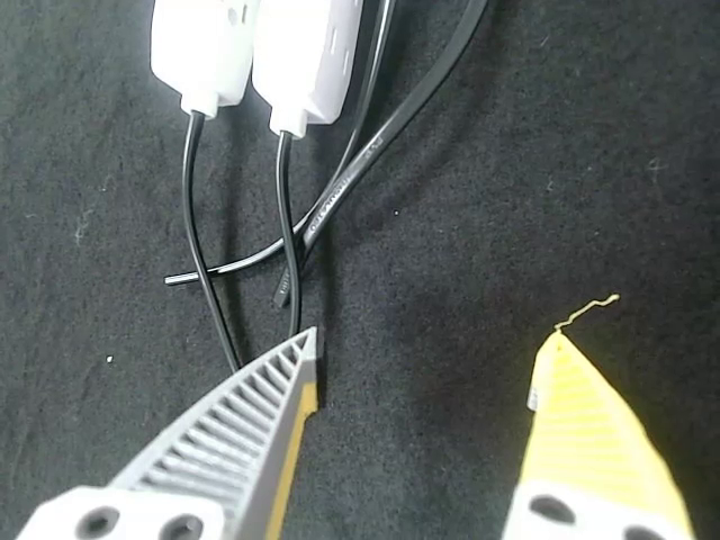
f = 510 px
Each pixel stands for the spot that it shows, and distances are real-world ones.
### What is the Euclidean distance between pixel 323,161 and pixel 372,248?
Going straight from pixel 323,161 to pixel 372,248 covers 1.4 in.

### Depth to pixel 401,374, please.
Pixel 401,374 sits 5.9 in from the camera.

### camera to pixel 407,515 longer than camera to pixel 250,459?
Yes

### Need the farther of pixel 674,302 and pixel 195,142 from the camera.
Looking at pixel 674,302 and pixel 195,142, the one further back is pixel 195,142.

### Give me the range from the camera to pixel 372,248.
Measured from the camera, pixel 372,248 is 6.3 in away.

### What is the depth value of pixel 323,161?
Pixel 323,161 has a depth from the camera of 6.8 in.

